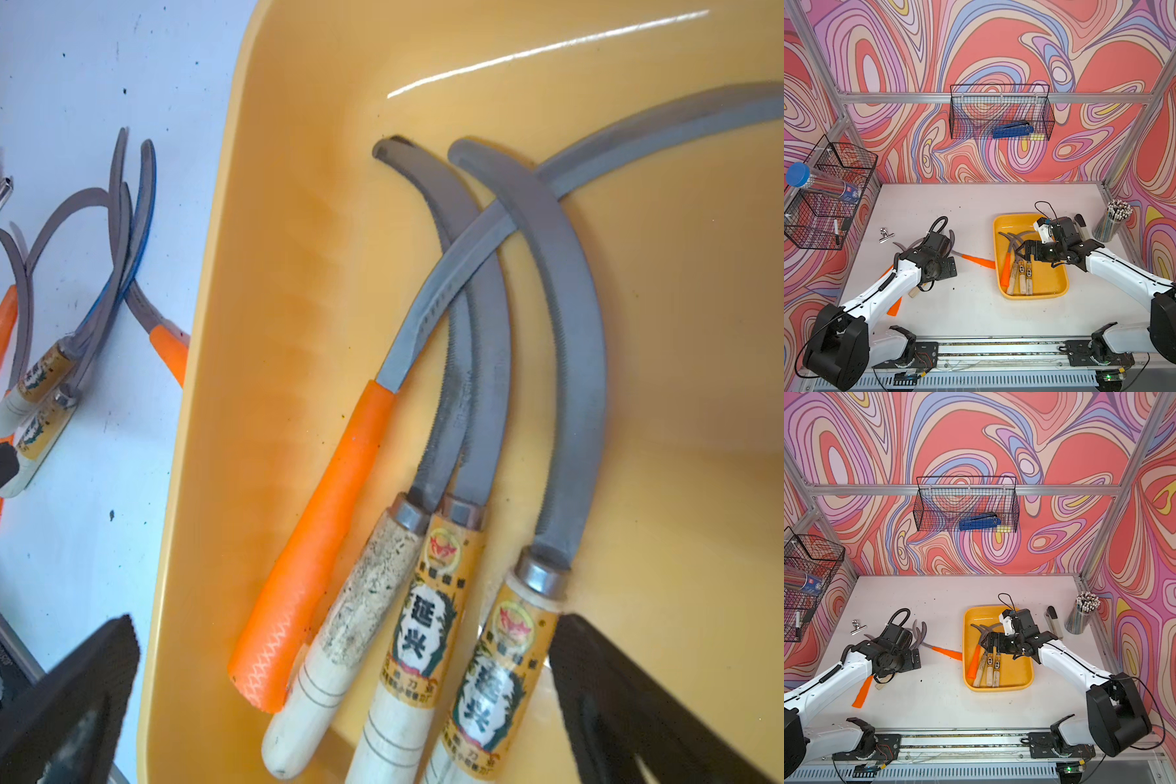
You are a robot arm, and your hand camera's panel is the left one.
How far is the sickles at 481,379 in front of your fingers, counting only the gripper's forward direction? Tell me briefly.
Close to 95 millimetres.
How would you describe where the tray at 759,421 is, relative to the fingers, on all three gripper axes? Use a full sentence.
You'd move 127 millimetres to the right, 19 millimetres up and 57 millimetres forward.
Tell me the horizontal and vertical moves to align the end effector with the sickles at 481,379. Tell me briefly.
Approximately 51 millimetres to the right and 15 millimetres up.
